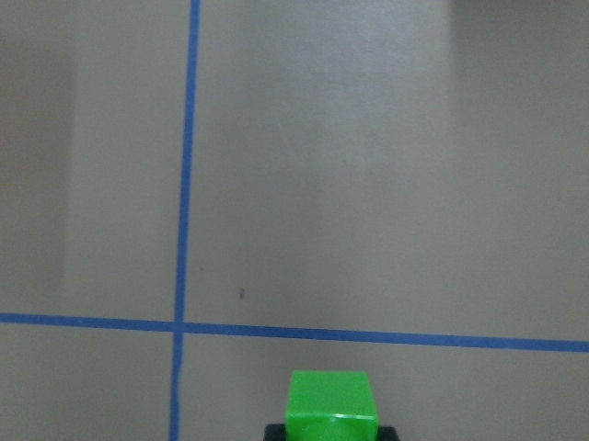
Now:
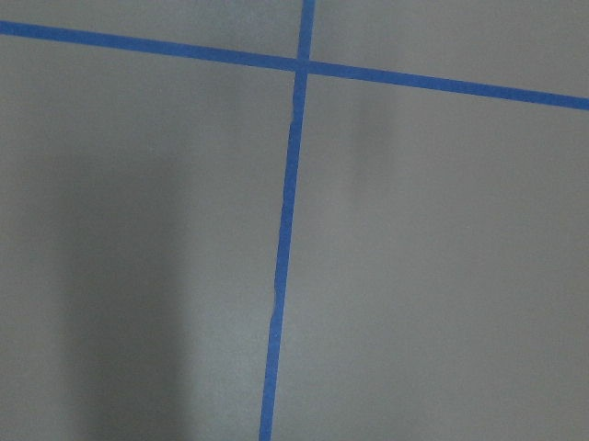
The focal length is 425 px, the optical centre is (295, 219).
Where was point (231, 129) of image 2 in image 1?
[555, 408]
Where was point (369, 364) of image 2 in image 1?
out of view
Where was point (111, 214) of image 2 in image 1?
out of view
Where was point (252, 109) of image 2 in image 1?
[572, 389]
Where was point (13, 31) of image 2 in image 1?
[367, 338]
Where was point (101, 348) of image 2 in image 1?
out of view
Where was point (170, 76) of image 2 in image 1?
[498, 365]
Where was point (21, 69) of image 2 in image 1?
[375, 368]
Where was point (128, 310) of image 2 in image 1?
out of view
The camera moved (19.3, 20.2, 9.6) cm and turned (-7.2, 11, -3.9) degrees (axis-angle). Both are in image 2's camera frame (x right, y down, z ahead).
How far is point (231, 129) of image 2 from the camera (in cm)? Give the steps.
Same point in image 1: (555, 408)
Lens distortion: small
Without the rotation = (555, 408) rotated by (7.2, -11, 3.9) degrees = (435, 346)
Disparity in y = 346 - 129 = 217 px
Pixels from centre = 346 - 219 = 127 px
Depth = (focal length * move down - pixels from centre * move ahead) / disparity = (425 * 20.2 - 127 * 9.6) / 217 = (8585 - 1219.2) / 217 = 7365.8 / 217 = 33.9 cm
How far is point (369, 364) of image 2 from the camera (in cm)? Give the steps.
Same point in image 1: out of view, so can't triangulate
Estimated depth: about 36.1 cm
